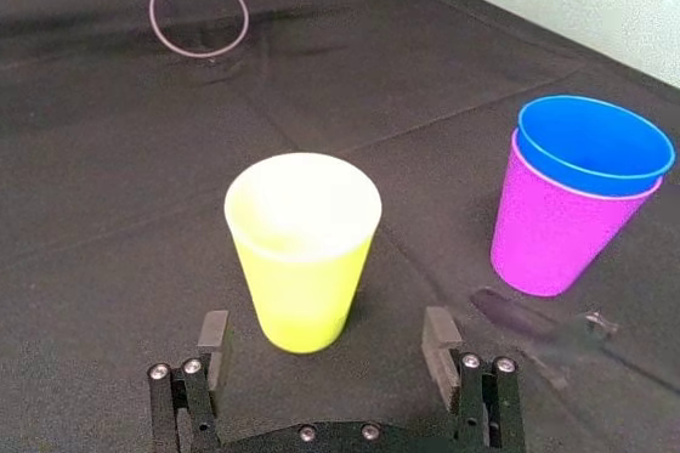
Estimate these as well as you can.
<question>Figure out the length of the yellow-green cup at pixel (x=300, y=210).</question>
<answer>8.9 cm</answer>
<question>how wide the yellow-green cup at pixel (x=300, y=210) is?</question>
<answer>5.6 cm</answer>
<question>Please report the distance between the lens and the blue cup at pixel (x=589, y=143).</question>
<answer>24.4 cm</answer>
